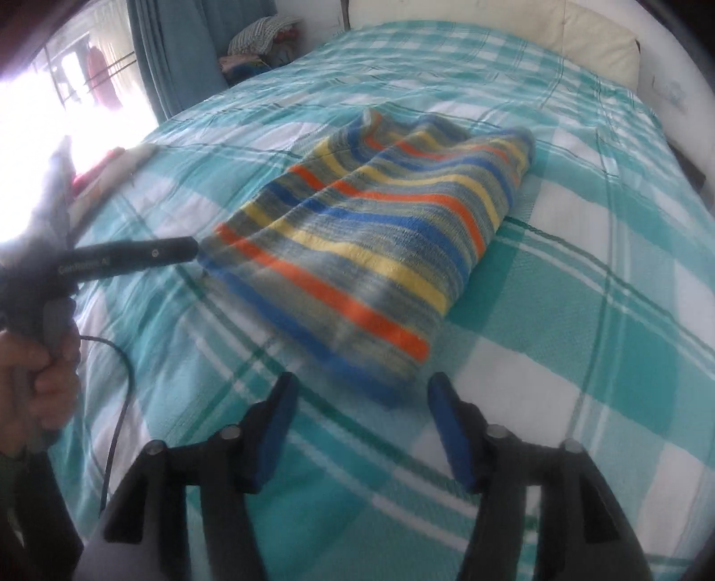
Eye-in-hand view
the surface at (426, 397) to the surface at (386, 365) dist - 24 mm
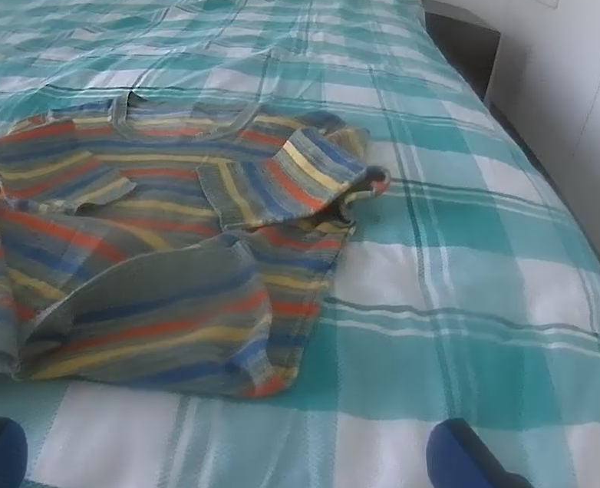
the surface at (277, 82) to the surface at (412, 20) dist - 802 mm
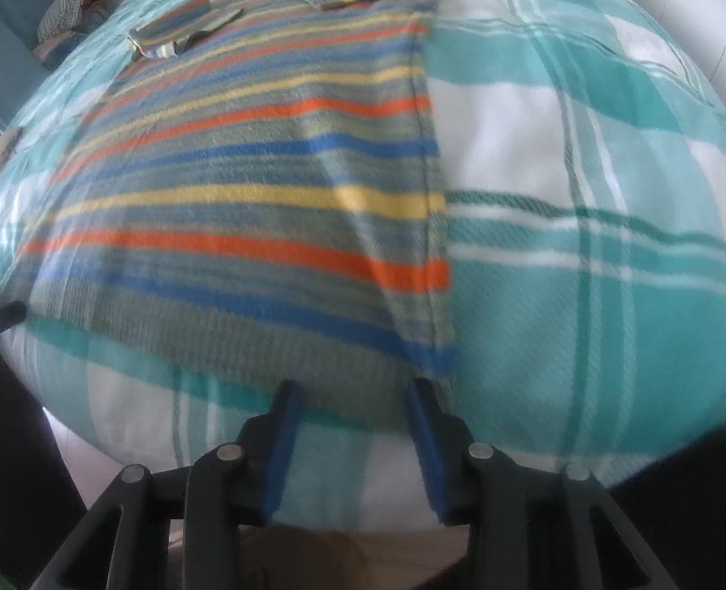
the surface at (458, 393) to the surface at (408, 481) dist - 39 mm
